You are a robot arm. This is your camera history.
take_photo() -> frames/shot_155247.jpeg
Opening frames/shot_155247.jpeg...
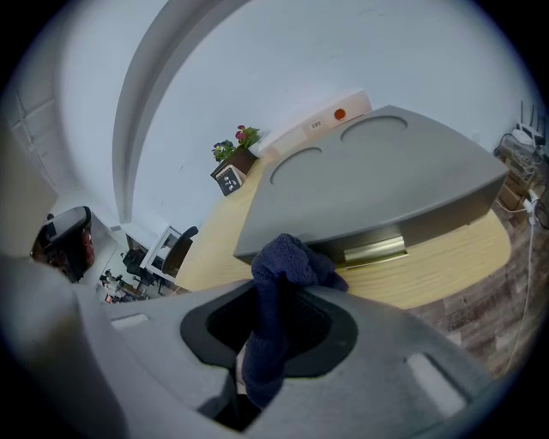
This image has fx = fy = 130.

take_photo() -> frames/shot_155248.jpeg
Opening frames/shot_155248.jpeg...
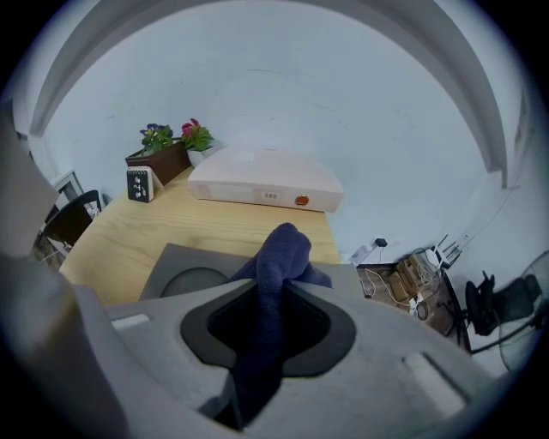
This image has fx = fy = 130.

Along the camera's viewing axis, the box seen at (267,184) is 0.238 m out.
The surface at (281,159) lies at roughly 0.343 m from the camera.
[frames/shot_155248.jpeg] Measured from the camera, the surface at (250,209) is 0.270 m away.
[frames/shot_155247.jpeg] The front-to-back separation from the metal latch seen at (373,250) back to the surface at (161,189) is 0.834 m.
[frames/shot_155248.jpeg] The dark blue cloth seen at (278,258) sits 0.099 m from the camera.
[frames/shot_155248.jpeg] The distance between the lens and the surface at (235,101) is 0.312 m.
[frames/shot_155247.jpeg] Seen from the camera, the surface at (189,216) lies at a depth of 1.120 m.
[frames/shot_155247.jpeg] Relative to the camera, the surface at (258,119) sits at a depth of 0.481 m.
